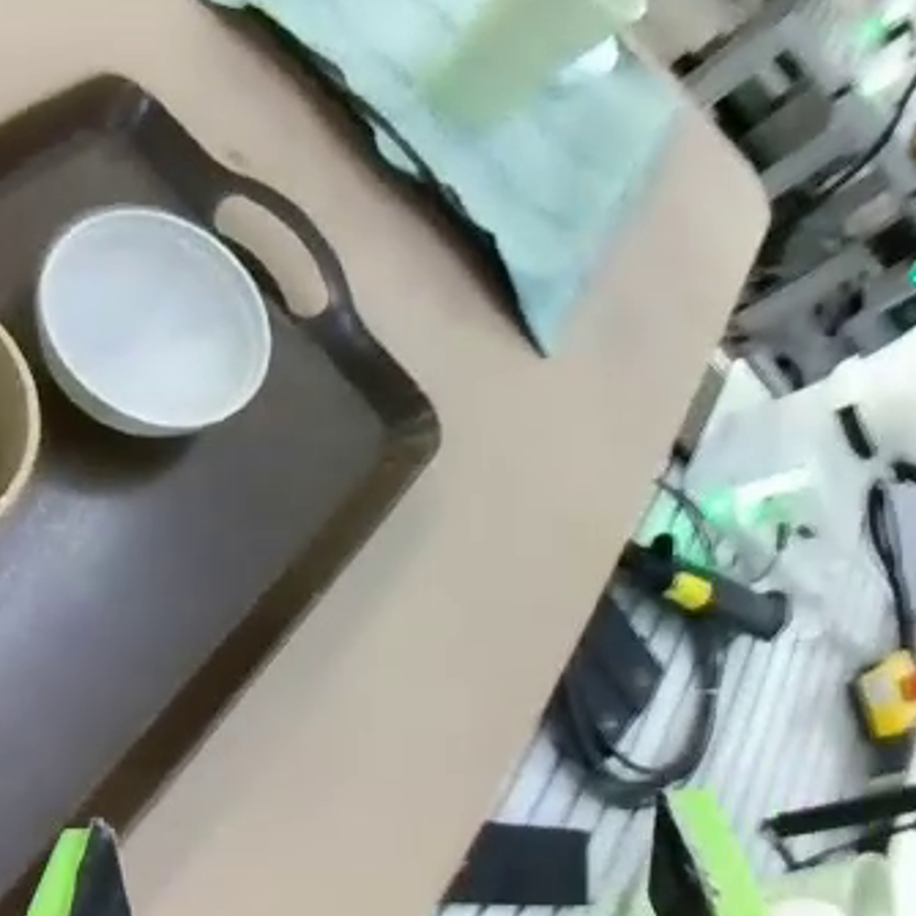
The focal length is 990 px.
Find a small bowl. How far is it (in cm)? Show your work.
Location: (154, 332)
Endpoints: (39, 322), (266, 322)
Apparent span = 266 - 39 = 227 px
True span: about 10.9 cm
Depth = focal length * true span / apparent span = 990 * 10.9 / 227 = 47.5 cm
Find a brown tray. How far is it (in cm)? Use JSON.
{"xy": [75, 660], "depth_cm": 42.7}
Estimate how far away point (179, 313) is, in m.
0.486
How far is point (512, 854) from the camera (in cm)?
67.4
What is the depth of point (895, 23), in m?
2.310
